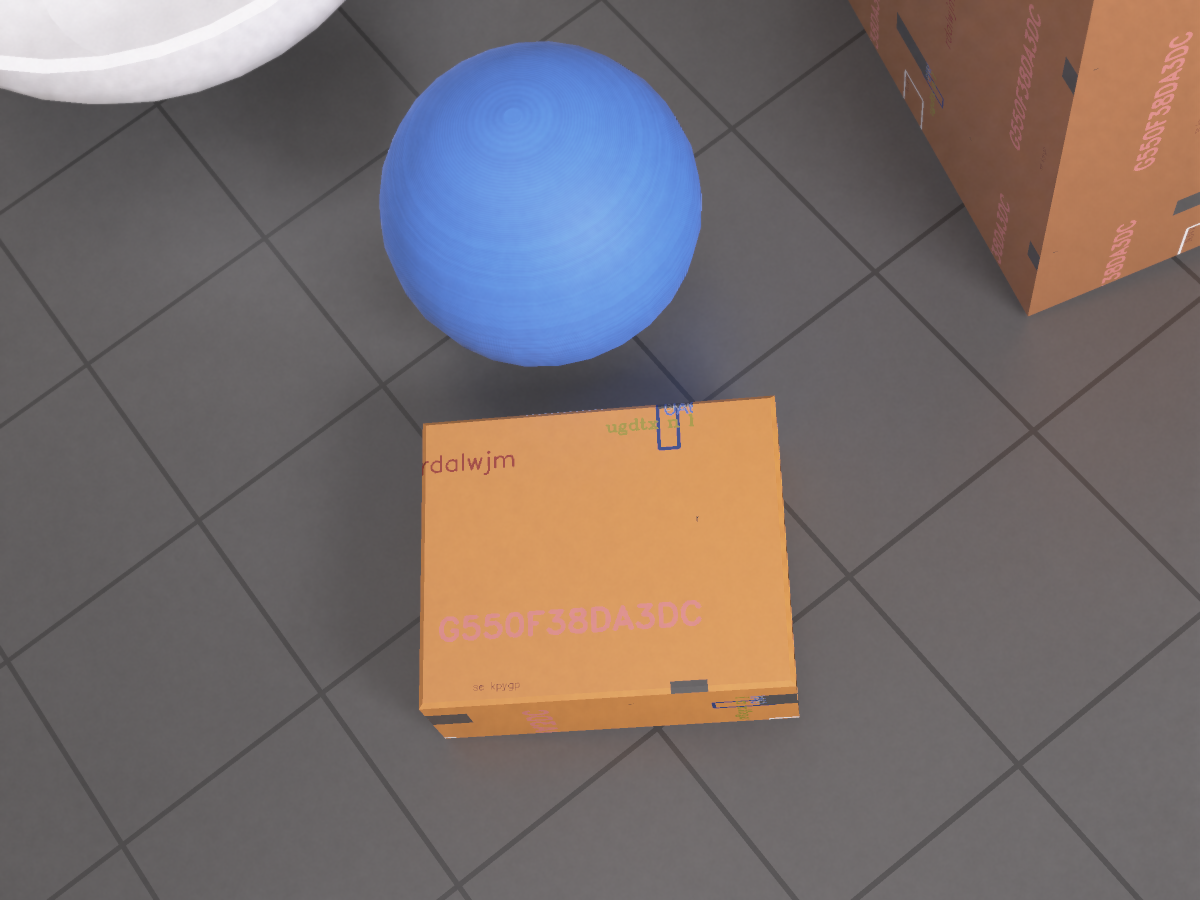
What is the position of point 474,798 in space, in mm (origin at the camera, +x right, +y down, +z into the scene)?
(-21, 60, 295)

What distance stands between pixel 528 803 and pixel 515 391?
7.7 cm

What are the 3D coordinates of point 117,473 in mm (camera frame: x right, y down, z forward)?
(-92, 4, 328)

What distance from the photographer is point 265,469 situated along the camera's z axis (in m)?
0.325

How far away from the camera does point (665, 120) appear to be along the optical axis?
29.2 centimetres

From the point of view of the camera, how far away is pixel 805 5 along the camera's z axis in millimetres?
349

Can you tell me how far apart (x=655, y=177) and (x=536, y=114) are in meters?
0.022

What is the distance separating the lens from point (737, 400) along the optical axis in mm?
294

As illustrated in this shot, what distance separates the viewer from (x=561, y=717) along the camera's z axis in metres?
0.288

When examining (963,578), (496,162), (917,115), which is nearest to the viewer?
(496,162)

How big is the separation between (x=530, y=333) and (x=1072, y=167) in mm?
91

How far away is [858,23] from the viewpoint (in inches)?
13.62

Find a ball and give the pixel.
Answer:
[540,204]

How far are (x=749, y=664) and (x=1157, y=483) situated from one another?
83 mm

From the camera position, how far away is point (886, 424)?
0.312 meters

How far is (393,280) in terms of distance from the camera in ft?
1.105

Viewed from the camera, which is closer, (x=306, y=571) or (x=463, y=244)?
(x=463, y=244)

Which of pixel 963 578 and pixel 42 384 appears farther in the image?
pixel 42 384
